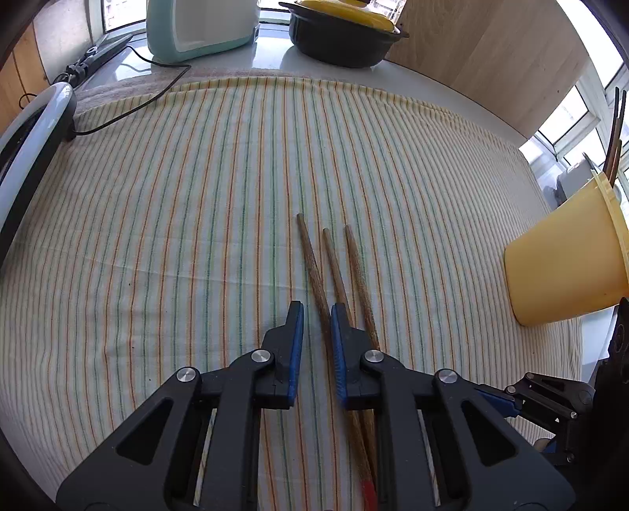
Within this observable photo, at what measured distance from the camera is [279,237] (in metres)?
0.143

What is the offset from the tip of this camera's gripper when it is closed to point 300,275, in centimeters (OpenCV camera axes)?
(-0.8, -1.9, 0.7)

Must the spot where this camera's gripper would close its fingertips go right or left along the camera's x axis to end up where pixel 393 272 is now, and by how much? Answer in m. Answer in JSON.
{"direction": "right", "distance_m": 0.052}

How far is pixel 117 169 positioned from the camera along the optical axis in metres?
0.130

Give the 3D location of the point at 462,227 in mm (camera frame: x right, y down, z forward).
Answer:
(133, -18, 190)

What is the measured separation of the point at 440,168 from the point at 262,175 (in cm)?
17.7

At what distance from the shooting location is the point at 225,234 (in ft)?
0.444

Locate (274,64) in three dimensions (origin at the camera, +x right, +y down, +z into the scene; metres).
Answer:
(-0.051, -0.227, 0.234)

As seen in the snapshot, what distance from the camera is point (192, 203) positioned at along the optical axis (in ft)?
0.448

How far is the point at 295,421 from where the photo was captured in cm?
10.4

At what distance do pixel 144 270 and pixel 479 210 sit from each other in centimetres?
29.0

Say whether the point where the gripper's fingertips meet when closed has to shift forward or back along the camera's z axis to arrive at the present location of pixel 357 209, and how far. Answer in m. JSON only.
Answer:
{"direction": "forward", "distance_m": 0.035}

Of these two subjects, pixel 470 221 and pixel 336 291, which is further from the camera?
pixel 470 221

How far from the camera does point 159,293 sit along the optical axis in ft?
0.367

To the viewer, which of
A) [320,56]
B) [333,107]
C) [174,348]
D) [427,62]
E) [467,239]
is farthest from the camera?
[427,62]

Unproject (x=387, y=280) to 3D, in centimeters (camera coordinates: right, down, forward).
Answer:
(4.6, 2.1, 15.0)

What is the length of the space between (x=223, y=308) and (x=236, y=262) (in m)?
0.027

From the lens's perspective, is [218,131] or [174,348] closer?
[174,348]

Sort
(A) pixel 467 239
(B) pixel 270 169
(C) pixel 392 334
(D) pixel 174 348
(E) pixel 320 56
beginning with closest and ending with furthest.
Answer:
(D) pixel 174 348 → (C) pixel 392 334 → (B) pixel 270 169 → (A) pixel 467 239 → (E) pixel 320 56

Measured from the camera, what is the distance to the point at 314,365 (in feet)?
0.392

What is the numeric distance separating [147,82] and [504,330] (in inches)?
17.59

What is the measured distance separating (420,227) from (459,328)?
84mm

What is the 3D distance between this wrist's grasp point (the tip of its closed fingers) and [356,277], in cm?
3.4

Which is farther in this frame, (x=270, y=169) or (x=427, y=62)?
(x=427, y=62)

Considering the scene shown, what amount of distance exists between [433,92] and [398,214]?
0.321 metres

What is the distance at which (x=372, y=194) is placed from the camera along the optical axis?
6.87 inches

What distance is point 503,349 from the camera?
0.502ft
